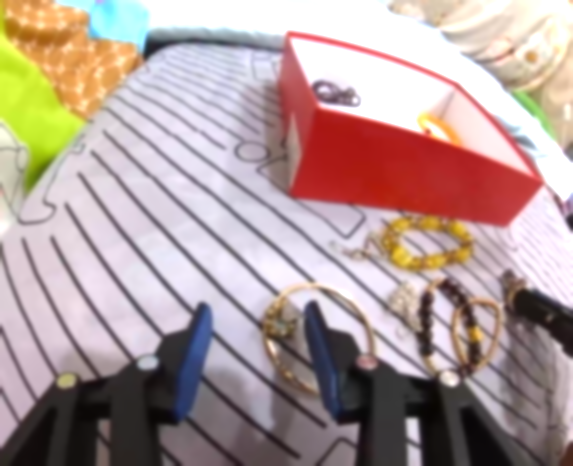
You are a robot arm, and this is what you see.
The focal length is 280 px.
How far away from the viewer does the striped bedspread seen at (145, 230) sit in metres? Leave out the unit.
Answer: 0.142
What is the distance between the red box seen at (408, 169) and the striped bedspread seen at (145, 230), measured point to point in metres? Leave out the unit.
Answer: 0.160
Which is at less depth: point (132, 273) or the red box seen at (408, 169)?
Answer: point (132, 273)
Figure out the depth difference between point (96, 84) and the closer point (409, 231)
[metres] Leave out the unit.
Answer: 0.079
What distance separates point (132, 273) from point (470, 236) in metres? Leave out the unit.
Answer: 0.236
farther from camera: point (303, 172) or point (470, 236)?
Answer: point (470, 236)
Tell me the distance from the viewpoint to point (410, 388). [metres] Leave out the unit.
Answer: 0.067
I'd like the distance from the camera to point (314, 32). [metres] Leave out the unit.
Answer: 0.364
